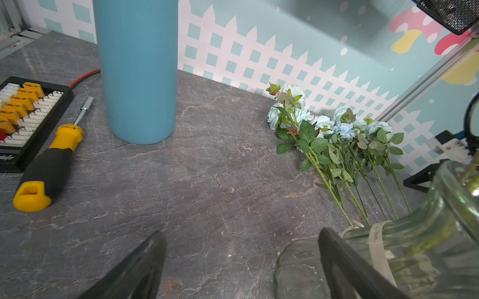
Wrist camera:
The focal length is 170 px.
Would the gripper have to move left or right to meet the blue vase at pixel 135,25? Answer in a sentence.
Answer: To reach the blue vase at pixel 135,25, the hand has to go left.
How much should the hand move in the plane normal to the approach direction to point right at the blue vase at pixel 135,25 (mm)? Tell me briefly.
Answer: Go 103 millimetres to the left and 112 millimetres up.
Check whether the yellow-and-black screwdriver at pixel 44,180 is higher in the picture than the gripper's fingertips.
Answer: Yes.
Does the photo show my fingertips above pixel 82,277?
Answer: Yes.
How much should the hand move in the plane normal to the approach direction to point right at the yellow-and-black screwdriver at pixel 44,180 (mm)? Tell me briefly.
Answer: Shift 204 millimetres to the left and 20 millimetres down.
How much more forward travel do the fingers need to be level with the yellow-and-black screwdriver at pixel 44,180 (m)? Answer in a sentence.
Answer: The axial distance from the jaws to the yellow-and-black screwdriver at pixel 44,180 is 0.077 metres.
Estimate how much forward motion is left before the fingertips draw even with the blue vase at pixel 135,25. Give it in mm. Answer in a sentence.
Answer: The forward offset of the blue vase at pixel 135,25 from the gripper's fingertips along the gripper's pointing direction is 132 millimetres.
